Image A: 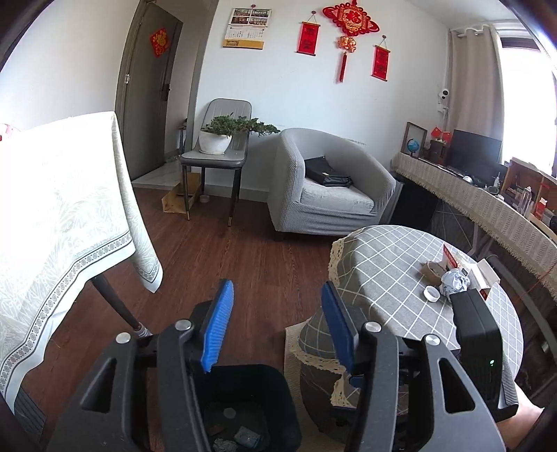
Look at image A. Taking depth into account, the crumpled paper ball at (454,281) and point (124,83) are 249 cm apart.
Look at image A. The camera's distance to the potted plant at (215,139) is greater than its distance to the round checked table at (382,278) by 91 cm.
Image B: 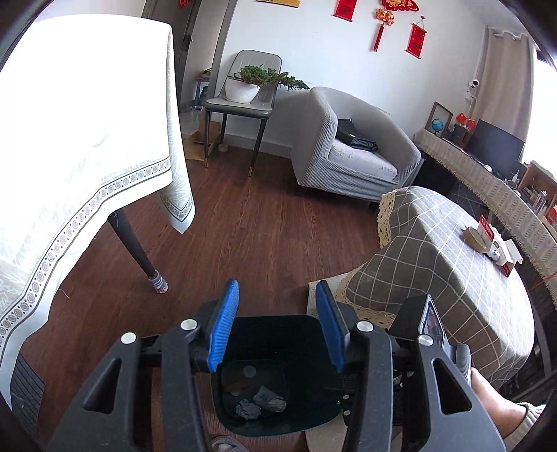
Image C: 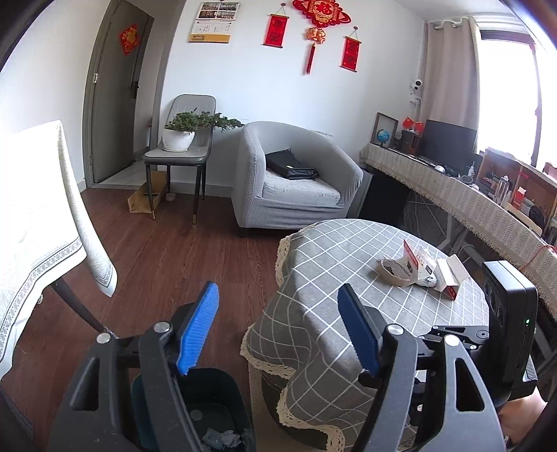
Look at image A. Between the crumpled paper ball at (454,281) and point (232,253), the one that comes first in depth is the crumpled paper ball at (454,281).
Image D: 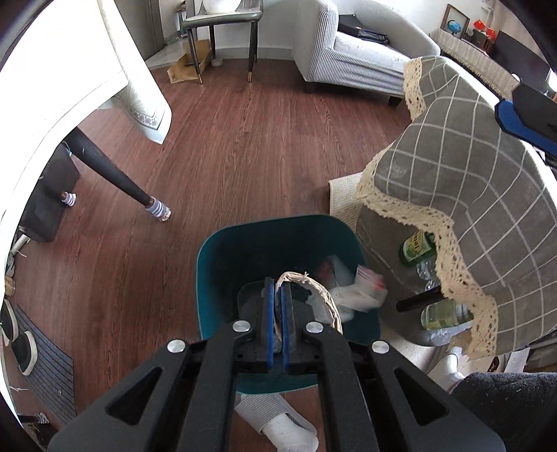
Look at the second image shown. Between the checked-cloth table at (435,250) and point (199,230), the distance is 85 cm.
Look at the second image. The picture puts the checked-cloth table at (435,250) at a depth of 24 cm.
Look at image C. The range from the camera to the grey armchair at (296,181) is 125 cm.
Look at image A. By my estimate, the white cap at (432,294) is 28 cm from the camera.
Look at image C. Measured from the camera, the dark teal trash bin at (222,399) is 45 cm away.
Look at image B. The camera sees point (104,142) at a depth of 19 cm.
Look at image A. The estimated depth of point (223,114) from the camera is 137 cm.
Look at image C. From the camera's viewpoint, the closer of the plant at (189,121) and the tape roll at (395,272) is the tape roll.
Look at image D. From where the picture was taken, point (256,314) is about 9 cm away.
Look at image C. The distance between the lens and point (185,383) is 37 cm.
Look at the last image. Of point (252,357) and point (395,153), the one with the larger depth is point (395,153).
